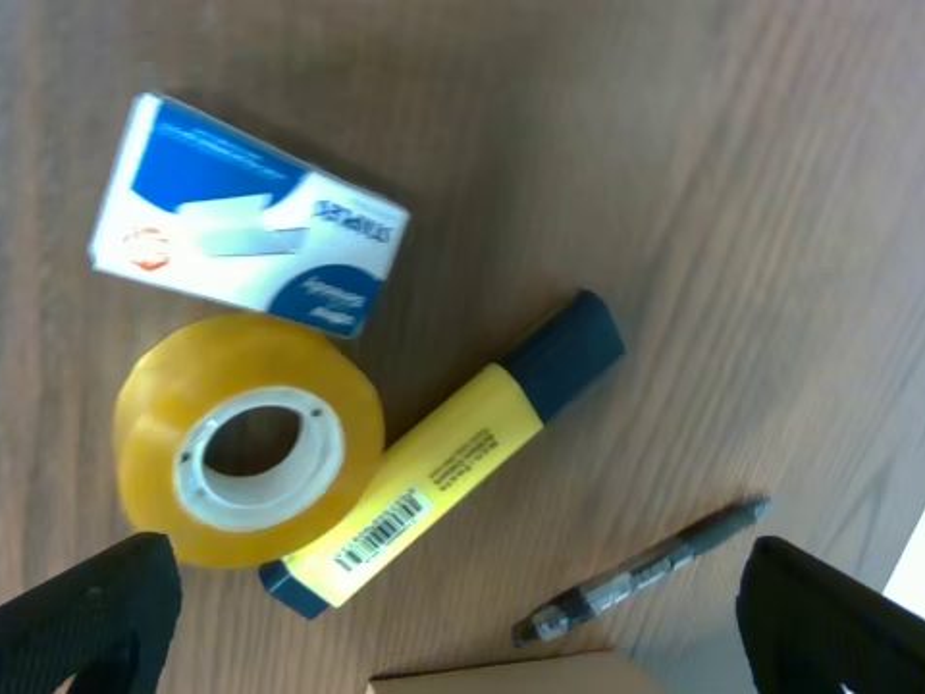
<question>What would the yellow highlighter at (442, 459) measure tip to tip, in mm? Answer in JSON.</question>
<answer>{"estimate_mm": 114}</answer>
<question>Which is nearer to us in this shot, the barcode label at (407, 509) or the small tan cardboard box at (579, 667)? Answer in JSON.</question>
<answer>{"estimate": "barcode label"}</answer>
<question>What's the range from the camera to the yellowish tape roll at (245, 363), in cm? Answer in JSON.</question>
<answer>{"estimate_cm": 12.3}</answer>
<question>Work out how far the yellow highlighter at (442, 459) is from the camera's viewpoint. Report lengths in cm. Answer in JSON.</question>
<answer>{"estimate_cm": 16.2}</answer>
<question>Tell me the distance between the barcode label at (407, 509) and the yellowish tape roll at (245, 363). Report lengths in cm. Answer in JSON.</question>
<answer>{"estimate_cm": 6.2}</answer>
